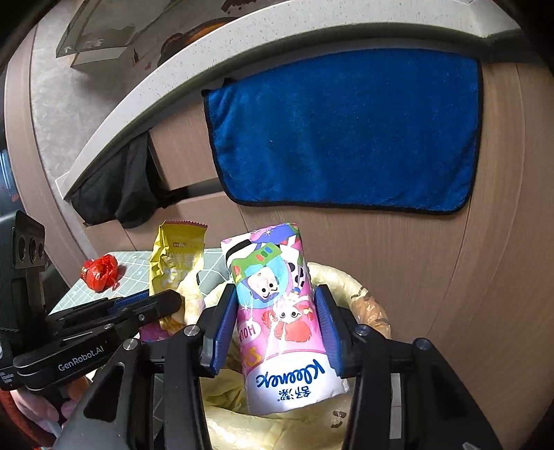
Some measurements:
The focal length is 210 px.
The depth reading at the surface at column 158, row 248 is 15.1 centimeters.
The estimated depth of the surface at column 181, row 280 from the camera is 16.0 centimeters.
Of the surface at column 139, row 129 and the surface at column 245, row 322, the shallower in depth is the surface at column 245, row 322.
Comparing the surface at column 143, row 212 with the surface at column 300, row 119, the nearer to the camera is the surface at column 300, row 119.
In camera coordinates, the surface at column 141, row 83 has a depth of 22.5 centimeters.
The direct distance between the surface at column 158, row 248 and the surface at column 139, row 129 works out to 31.3 centimeters.
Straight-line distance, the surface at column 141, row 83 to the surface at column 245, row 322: 37.1 centimeters.
